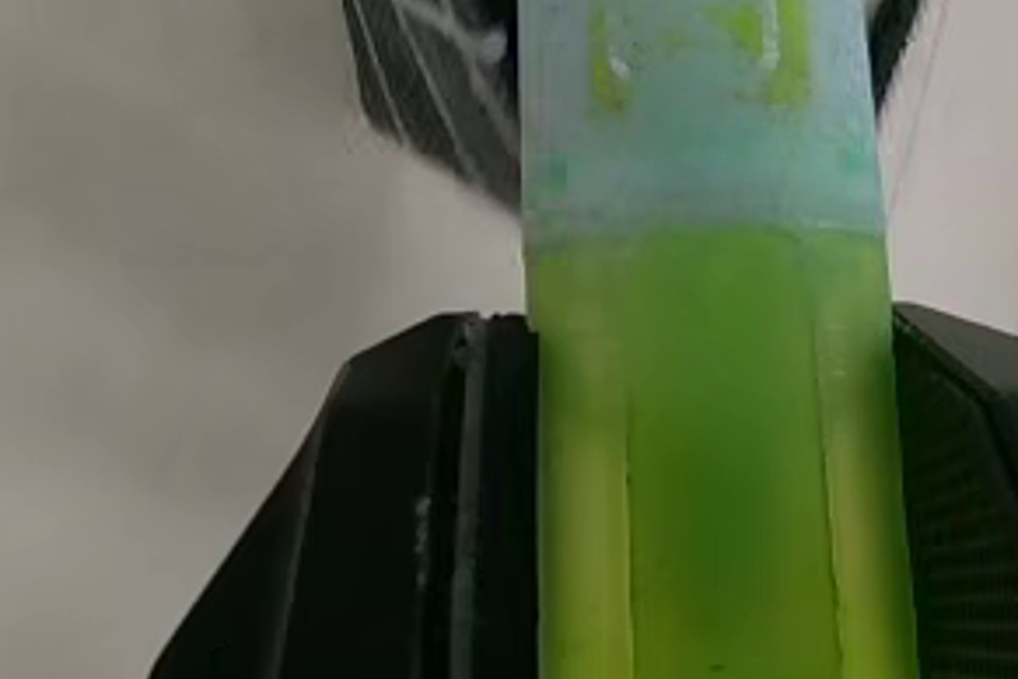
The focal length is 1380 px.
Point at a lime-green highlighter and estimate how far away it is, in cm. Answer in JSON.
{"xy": [711, 299], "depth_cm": 9.0}
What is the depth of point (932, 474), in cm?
8.4
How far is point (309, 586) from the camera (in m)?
0.07
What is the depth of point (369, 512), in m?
0.07
